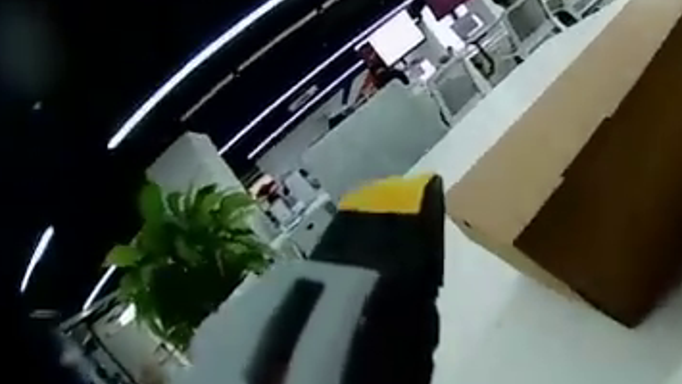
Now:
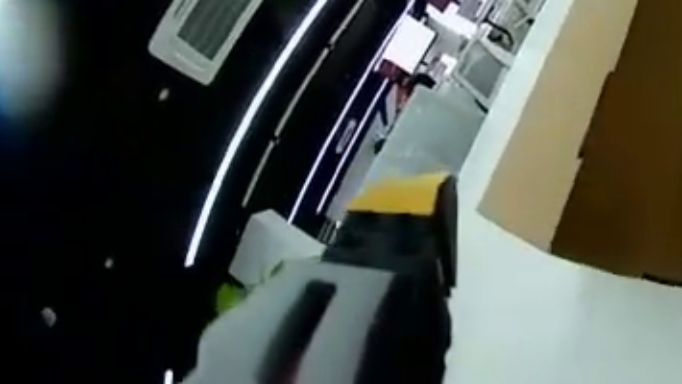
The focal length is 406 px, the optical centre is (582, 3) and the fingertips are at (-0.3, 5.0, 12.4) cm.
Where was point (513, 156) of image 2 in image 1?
[482, 173]
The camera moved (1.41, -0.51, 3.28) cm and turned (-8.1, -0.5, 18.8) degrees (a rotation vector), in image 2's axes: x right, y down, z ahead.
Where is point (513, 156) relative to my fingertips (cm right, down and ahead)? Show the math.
Same point in image 1: (482, 173)
Lens distortion: too large to triangulate
Estimated depth ~ 25.1 cm
Right of the camera ~ -4.5 cm
Down from the camera ~ 10.1 cm
Offset = (right, down, depth) - fingertips = (-4.5, 10.1, 25.1) - (-0.3, 5.0, 12.4) = (-4.2, 5.1, 12.7) cm
Between the fingers? no
